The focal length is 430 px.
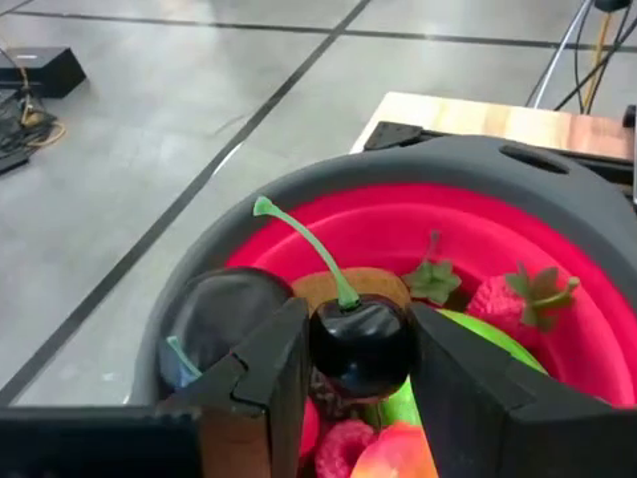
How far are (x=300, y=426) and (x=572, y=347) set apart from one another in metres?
0.148

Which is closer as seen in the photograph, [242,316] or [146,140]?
[242,316]

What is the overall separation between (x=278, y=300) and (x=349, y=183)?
0.091 meters

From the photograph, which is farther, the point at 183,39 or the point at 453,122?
the point at 183,39

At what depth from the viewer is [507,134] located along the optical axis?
556 millimetres

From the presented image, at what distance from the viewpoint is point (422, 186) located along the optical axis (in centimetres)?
22.2

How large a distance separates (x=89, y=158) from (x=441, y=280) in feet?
7.788

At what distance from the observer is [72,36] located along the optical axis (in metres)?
3.363

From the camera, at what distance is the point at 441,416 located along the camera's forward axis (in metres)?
0.080

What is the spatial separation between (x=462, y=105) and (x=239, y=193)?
1367 mm

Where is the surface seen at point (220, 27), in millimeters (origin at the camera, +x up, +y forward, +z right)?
(1511, 3064, -696)

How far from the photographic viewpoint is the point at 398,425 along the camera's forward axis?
0.129 m

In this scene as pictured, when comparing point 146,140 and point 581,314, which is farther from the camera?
point 146,140

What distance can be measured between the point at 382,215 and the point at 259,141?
1945 millimetres

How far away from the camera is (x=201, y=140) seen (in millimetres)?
2169

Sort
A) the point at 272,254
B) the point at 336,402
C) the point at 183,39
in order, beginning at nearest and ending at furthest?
the point at 336,402
the point at 272,254
the point at 183,39

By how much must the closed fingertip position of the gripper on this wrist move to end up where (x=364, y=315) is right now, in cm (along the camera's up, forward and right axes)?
(0.3, -1.5, 0.0)

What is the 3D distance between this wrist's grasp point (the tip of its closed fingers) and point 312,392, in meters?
0.047

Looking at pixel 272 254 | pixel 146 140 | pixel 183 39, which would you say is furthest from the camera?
pixel 183 39

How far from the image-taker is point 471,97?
6.880 feet

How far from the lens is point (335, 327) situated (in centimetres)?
9.4

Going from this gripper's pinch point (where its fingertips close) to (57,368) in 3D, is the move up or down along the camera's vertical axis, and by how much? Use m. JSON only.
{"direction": "down", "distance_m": 0.411}

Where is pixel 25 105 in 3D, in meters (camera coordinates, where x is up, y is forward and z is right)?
(0.792, 2.532, -1.738)

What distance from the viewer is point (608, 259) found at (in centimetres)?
17.1

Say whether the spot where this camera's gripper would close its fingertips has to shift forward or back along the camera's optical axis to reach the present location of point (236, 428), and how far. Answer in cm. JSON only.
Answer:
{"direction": "back", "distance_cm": 6.5}

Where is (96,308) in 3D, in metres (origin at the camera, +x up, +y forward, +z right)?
(-0.255, 1.559, -0.812)

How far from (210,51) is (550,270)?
9.937 ft
